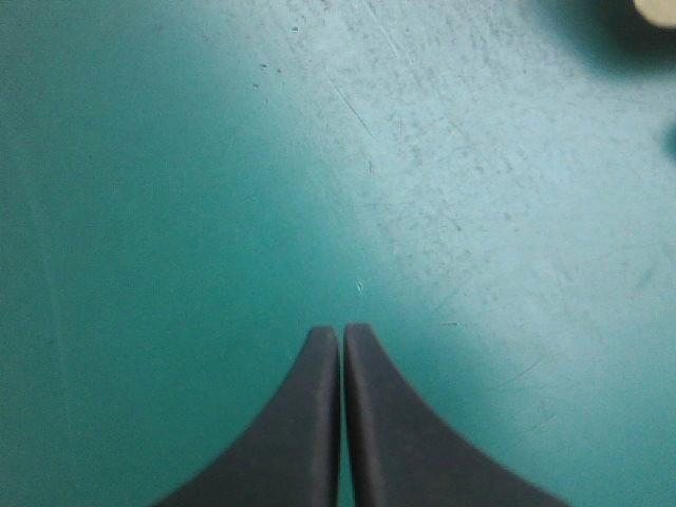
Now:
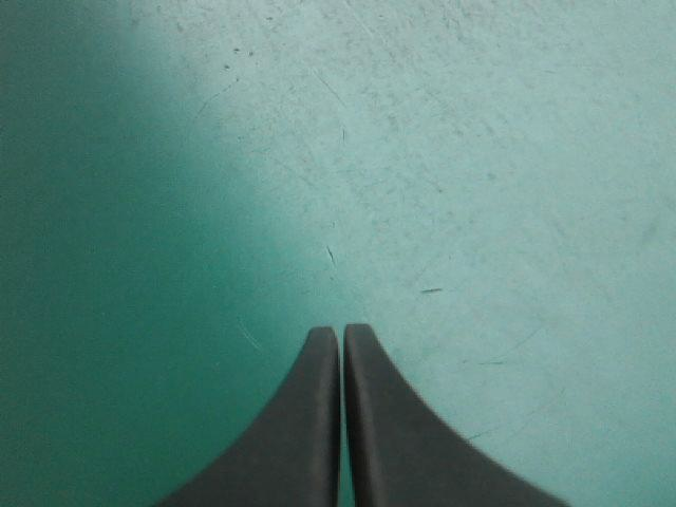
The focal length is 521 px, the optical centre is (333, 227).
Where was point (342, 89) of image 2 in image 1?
[368, 115]
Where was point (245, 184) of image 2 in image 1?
[281, 214]
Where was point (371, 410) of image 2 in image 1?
on the gripper
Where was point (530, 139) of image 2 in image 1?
[546, 179]
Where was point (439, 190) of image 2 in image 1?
[458, 228]
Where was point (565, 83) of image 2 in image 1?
[586, 118]
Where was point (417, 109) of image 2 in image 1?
[440, 141]
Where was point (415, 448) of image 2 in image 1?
on the gripper
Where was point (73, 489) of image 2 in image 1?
[163, 473]
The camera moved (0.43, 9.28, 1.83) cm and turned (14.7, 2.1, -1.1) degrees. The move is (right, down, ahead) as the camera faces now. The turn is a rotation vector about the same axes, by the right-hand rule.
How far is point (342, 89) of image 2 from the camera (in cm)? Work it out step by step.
Match in image 1: (368, 115)
Lens distortion: small
Corrected for the turn = (368, 115) rotated by (-14.7, -2.1, 1.1) degrees = (349, 251)
Disparity in y = 251 - 89 = 162 px
Pixels from centre = 251 - 227 = 24 px
Depth = (focal length × move down - pixels from centre × move ahead) / disparity = (521 × 9.28 - 24 × 1.83) / 162 = (4834.88 - 43.92) / 162 = 4790.96 / 162 = 29.6 cm
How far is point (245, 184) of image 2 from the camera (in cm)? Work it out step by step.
Match in image 1: (281, 214)
Lens distortion: small
Corrected for the turn = (281, 214) rotated by (-14.7, -2.1, 1.1) degrees = (259, 349)
Disparity in y = 349 - 184 = 165 px
Pixels from centre = 349 - 227 = 122 px
Depth = (focal length × move down - pixels from centre × move ahead) / disparity = (521 × 9.28 - 122 × 1.83) / 165 = (4834.88 - 223.26) / 165 = 4611.62 / 165 = 27.9 cm
